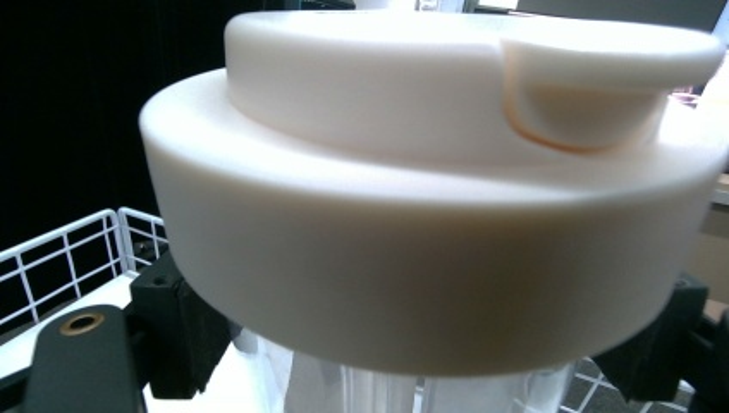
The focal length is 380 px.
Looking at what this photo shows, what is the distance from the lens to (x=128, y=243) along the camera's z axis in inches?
10.46

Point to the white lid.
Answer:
(430, 181)
